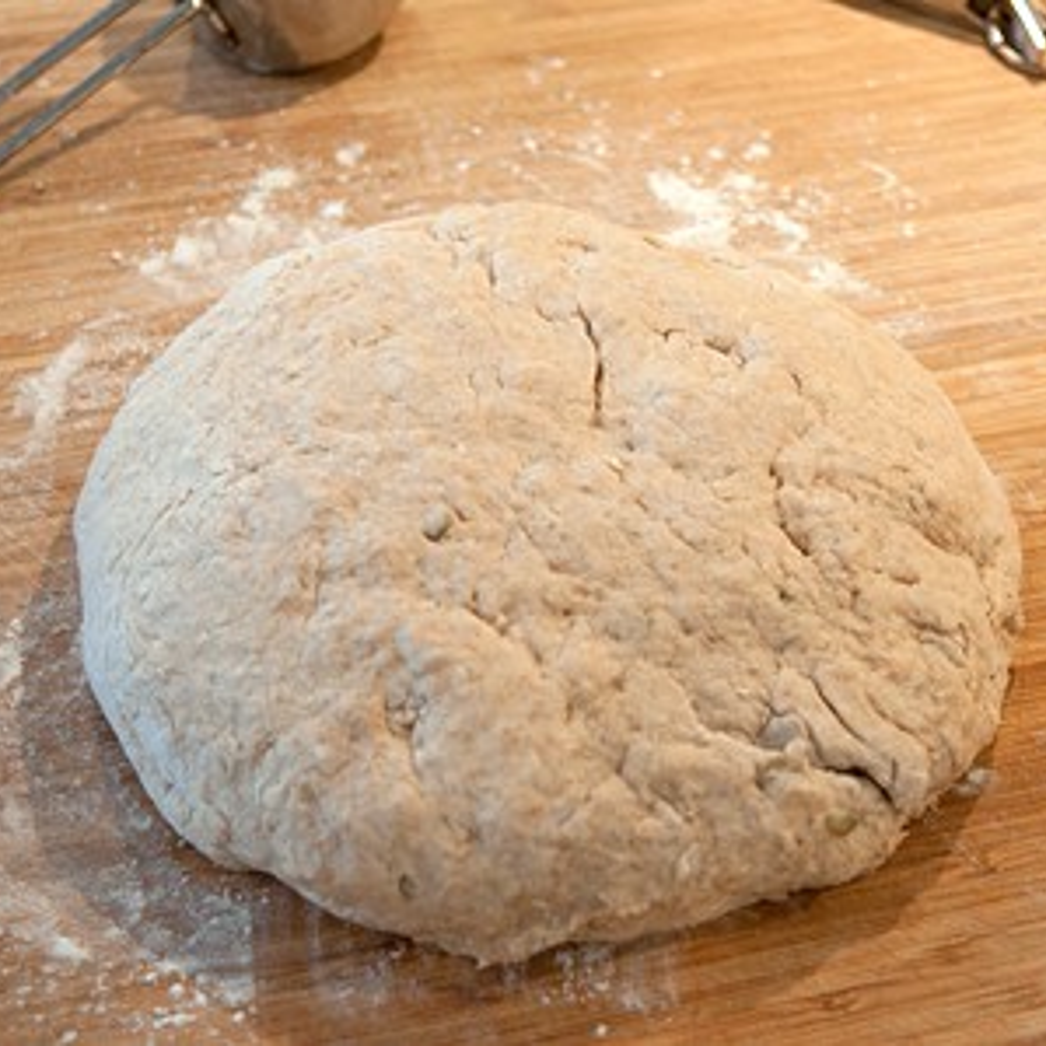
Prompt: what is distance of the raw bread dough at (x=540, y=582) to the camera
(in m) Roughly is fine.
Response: about 0.60 m

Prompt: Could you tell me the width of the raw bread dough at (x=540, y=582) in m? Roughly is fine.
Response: about 0.24 m

